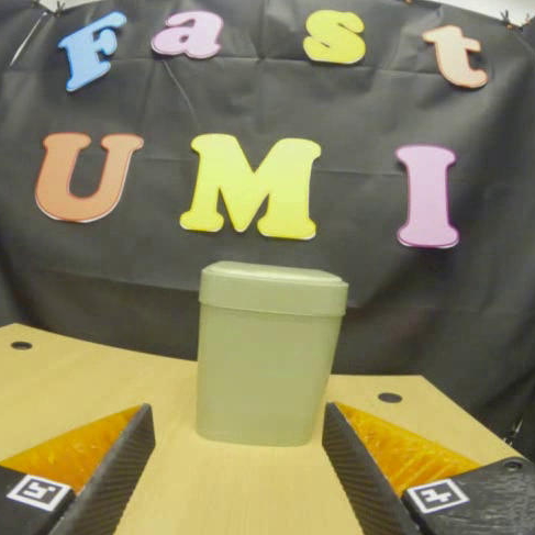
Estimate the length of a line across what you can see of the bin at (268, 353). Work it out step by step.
Physical size ≈ 18.4 cm
Edge pixels: (197, 349), (332, 363)
Size in pixels = √((332 − 197)² + (363 − 349)²) = 136 px
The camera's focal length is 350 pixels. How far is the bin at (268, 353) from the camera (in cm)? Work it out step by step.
Distance from the camera = focal length × physical size / size in pixels = 350 × 18.4 / 136 = 47.4 cm
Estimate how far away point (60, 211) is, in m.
0.878
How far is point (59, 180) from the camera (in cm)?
88.4
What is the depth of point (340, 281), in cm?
45.6
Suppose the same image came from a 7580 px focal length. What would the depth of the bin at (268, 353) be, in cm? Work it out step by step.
Distance from the camera = focal length × physical size / size in pixels = 7580 × 18.4 / 136 = 1025.5 cm
